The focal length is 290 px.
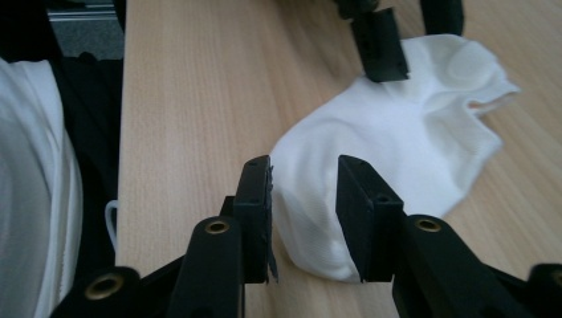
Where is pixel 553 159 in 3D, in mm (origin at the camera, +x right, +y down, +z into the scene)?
(160, 1, 168)

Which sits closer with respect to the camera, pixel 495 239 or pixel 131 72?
pixel 495 239

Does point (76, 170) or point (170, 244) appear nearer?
point (170, 244)

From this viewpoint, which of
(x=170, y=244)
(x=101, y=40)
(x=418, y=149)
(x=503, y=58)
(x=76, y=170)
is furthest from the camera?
(x=101, y=40)

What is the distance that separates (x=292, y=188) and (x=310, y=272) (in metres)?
0.041

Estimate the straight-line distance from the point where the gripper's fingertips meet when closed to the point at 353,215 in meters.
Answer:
0.040

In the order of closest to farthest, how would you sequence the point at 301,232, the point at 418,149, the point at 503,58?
the point at 301,232, the point at 418,149, the point at 503,58

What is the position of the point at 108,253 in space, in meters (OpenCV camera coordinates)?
(-0.098, 0.054, 0.163)

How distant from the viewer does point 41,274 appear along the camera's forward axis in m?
0.140

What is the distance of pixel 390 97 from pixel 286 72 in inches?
2.47

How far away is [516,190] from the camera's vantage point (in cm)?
15.5

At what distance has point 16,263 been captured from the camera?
13.1cm

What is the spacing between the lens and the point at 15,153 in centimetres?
15.3

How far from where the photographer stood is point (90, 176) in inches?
6.91

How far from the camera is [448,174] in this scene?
0.477 ft

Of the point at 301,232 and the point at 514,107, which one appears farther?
the point at 514,107

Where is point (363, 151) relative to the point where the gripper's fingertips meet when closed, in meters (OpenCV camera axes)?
(0.027, -0.010, 0.011)

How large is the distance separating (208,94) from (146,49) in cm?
5.2

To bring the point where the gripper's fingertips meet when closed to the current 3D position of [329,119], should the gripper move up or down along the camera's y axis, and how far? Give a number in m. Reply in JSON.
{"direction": "up", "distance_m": 0.024}

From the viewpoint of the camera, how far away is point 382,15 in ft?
0.475

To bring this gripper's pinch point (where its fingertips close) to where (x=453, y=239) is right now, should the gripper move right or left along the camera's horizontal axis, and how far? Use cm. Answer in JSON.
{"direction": "right", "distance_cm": 2.6}

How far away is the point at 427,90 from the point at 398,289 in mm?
133

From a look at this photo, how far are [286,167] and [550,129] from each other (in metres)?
0.182

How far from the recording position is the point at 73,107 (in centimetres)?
18.8

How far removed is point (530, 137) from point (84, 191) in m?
0.272

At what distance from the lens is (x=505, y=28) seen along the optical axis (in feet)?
0.741

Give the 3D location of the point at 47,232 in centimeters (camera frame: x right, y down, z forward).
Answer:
(-12.2, 3.9, 14.9)
